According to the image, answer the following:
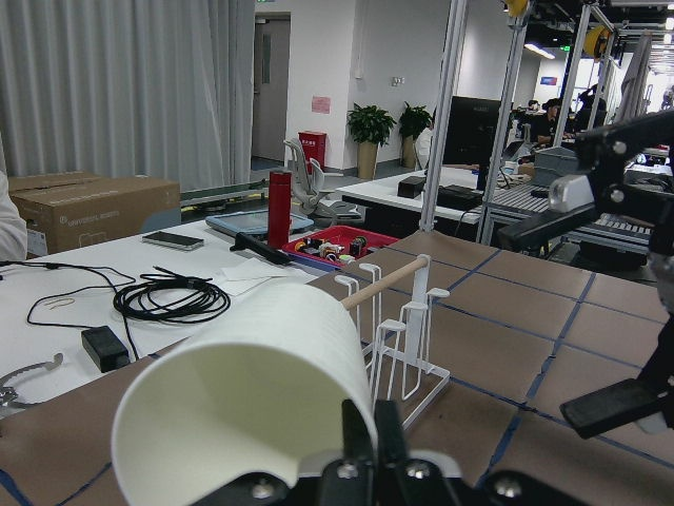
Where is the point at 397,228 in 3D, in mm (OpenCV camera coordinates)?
(255, -118, 2151)

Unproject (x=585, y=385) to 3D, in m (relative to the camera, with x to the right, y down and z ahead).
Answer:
(0.368, 0.195, 0.733)

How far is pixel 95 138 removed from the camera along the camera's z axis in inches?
138.80

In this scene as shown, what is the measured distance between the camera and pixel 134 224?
9.919 ft

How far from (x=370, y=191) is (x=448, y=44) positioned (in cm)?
106.7

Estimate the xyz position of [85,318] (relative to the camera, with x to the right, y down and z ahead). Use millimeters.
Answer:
(-493, 124, 947)

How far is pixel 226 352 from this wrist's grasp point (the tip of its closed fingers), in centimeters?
7.4

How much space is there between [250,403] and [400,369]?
0.55 m

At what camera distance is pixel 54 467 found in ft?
1.64

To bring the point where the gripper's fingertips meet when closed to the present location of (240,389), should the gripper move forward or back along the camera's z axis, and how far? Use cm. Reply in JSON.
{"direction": "forward", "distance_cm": 4.7}

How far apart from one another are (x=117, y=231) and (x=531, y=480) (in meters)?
3.14

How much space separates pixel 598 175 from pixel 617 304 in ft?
2.43

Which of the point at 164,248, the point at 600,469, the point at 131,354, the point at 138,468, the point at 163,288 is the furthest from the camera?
the point at 164,248

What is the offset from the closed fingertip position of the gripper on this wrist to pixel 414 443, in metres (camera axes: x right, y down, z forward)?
(0.077, 0.167, 0.422)

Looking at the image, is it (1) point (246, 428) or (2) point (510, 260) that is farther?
(2) point (510, 260)

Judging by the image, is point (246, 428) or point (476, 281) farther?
point (476, 281)

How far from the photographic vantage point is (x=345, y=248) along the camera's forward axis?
1418 mm

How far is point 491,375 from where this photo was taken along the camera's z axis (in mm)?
736

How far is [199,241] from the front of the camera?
4.565 ft

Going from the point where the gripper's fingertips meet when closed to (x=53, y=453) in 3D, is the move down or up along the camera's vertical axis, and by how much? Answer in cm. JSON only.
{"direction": "down", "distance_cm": 15.3}

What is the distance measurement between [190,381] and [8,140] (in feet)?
11.87

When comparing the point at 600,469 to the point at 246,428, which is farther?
the point at 600,469

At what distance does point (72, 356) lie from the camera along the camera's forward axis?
0.82m

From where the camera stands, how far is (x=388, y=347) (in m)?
0.76

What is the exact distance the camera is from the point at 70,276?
1.13 m

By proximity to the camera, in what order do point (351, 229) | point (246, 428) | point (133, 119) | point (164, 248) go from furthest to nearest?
1. point (133, 119)
2. point (351, 229)
3. point (164, 248)
4. point (246, 428)

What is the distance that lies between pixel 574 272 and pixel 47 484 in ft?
3.80
